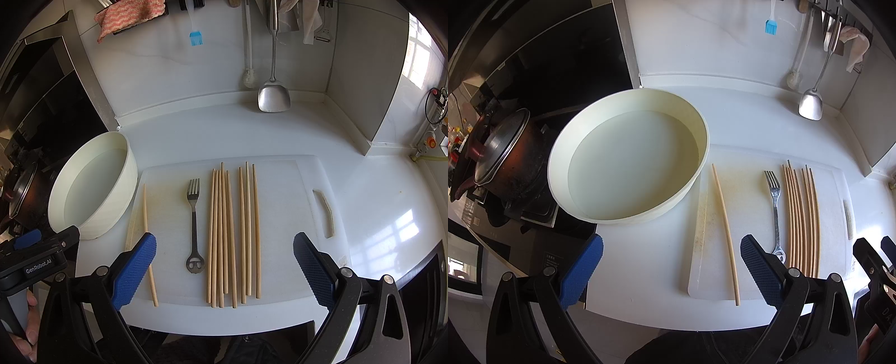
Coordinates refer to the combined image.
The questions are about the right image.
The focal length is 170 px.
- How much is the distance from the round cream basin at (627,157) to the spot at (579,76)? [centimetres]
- Estimated: 30.5 cm.
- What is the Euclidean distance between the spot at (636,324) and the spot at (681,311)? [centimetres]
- Roughly 7.5 cm.
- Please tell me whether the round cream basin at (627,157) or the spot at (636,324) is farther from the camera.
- The round cream basin at (627,157).
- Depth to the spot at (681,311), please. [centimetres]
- I'd estimate 20.4 cm.
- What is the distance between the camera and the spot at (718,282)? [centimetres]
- The spot at (718,282) sits about 21.6 cm away.
